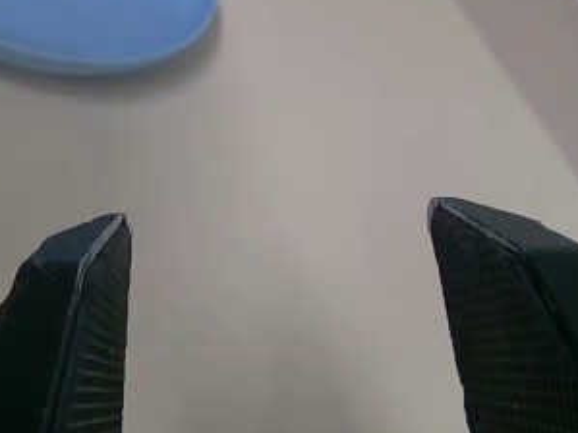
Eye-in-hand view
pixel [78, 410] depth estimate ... 6.6 cm
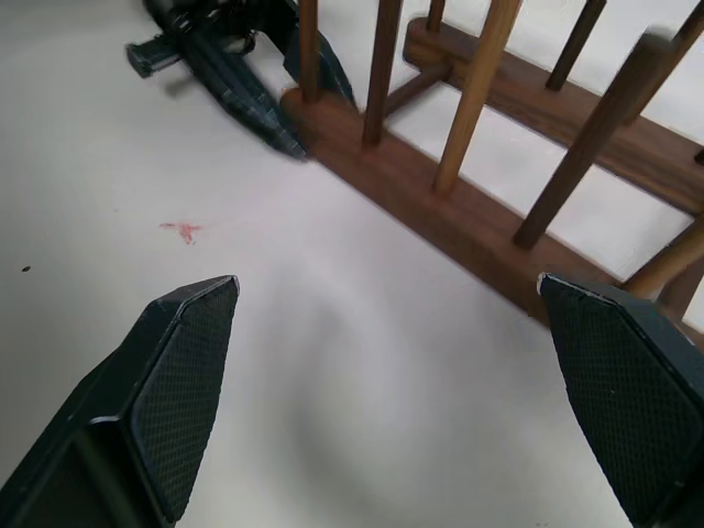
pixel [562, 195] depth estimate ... 13.5 cm
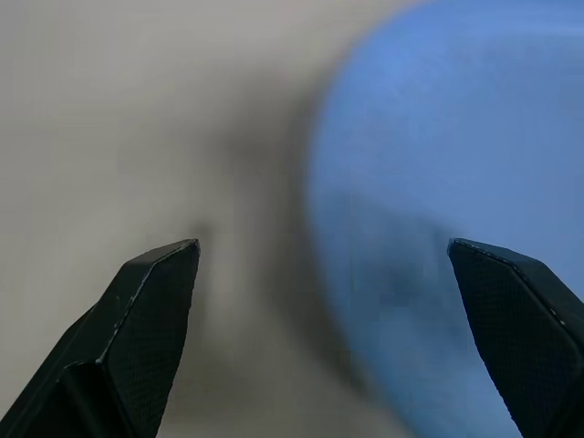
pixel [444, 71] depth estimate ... 13.4 cm
